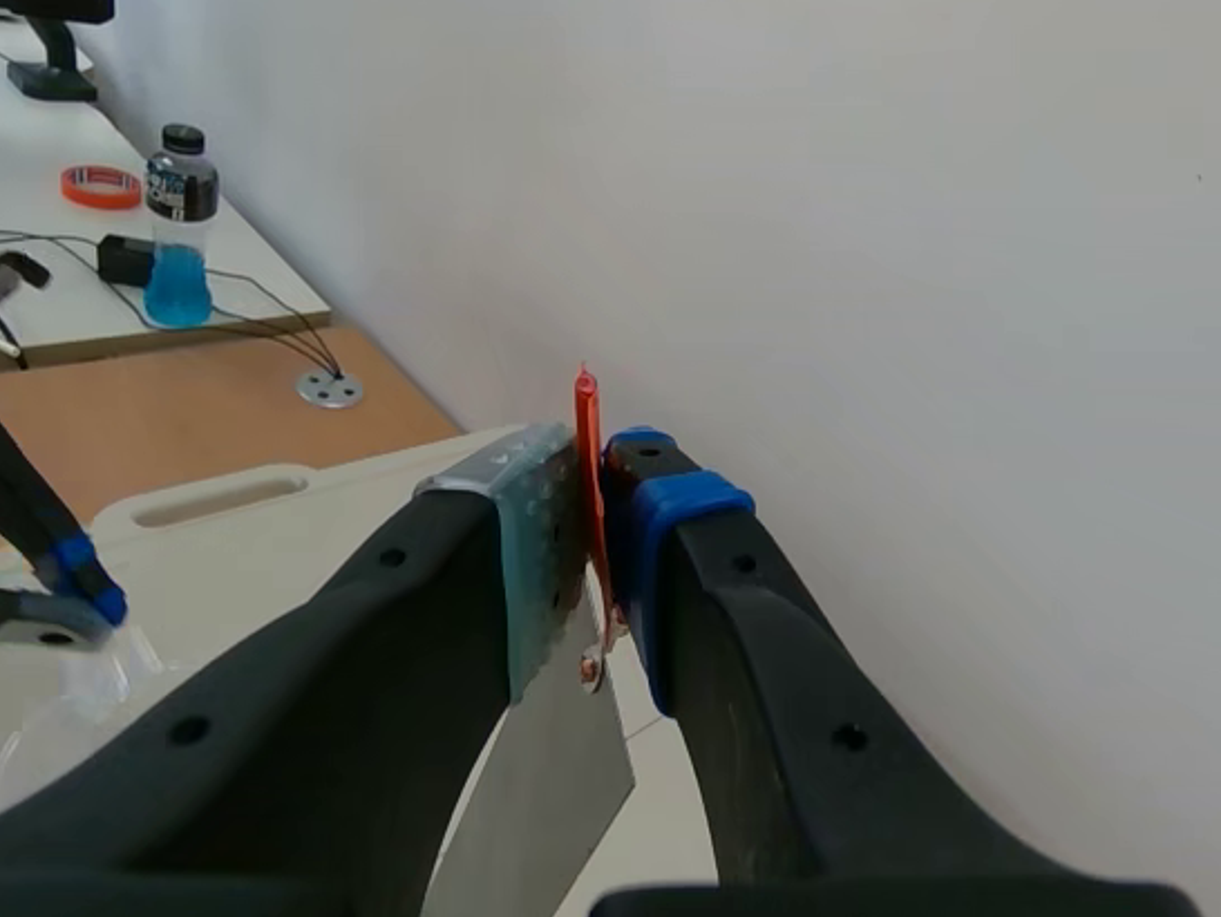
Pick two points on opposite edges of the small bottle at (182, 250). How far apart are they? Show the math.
Actual size ≈ 22.6 cm
Opposite edges: (182, 126), (182, 325)
Size in the image = 325 − 126 = 199 px
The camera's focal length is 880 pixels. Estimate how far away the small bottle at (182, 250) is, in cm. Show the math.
Depth = focal length × actual size ÷ size in the image = 880 × 22.6 ÷ 199 = 99.9 cm
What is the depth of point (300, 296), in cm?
113.8
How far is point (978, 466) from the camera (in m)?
0.64
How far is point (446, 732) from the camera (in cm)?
9.2
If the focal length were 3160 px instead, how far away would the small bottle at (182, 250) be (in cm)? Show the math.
Depth = focal length × actual size ÷ size in the image = 3160 × 22.6 ÷ 199 = 358.9 cm
